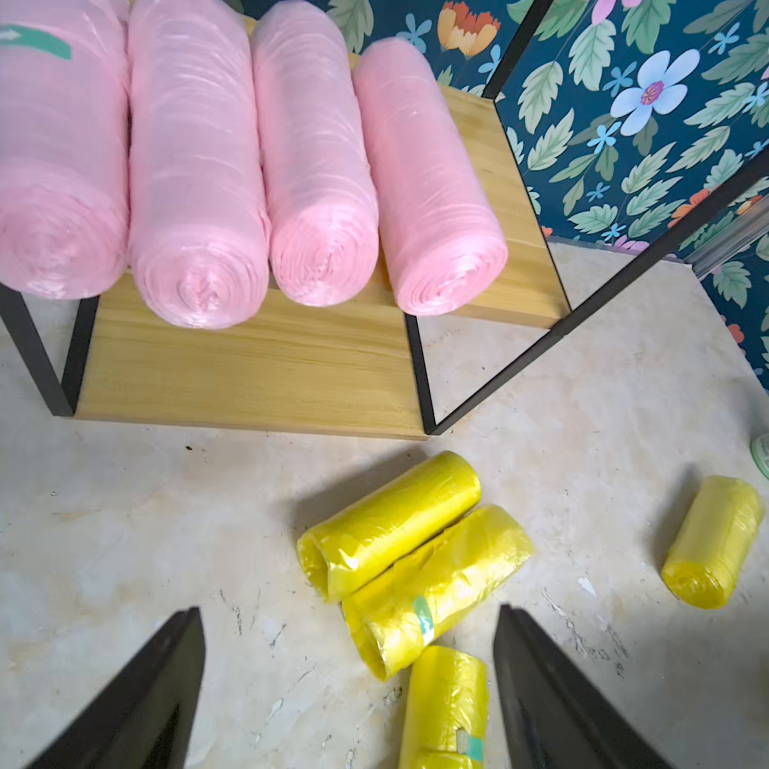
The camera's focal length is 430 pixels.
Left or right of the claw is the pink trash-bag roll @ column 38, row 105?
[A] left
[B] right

A

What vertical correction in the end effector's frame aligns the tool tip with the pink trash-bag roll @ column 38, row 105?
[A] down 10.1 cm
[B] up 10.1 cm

B

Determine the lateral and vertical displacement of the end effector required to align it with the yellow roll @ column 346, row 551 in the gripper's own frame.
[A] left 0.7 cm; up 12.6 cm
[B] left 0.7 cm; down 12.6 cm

B

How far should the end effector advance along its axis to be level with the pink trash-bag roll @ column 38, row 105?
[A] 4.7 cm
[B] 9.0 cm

B

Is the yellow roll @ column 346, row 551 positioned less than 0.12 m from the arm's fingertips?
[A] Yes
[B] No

B

